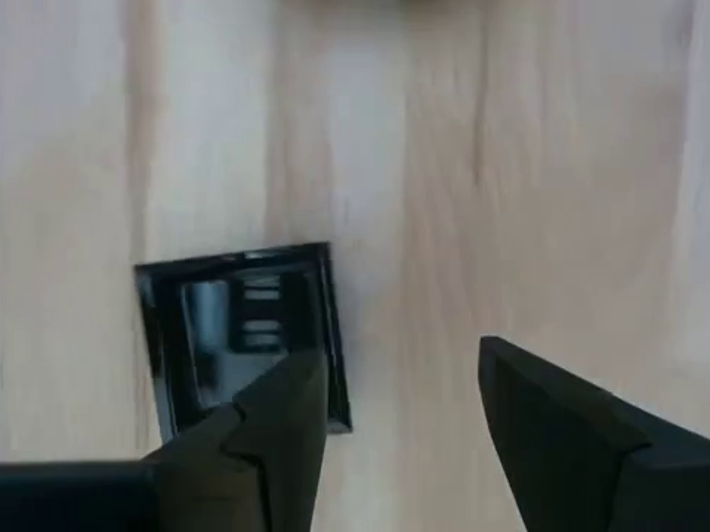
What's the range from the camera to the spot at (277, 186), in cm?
16.1 centimeters, roughly.
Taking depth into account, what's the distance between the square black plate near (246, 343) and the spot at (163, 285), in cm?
Looks like 3.4 centimeters.
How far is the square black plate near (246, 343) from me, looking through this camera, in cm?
Maybe 16.2 centimeters.
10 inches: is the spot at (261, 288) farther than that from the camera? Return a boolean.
False
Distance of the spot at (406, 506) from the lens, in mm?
Depth: 169 millimeters.
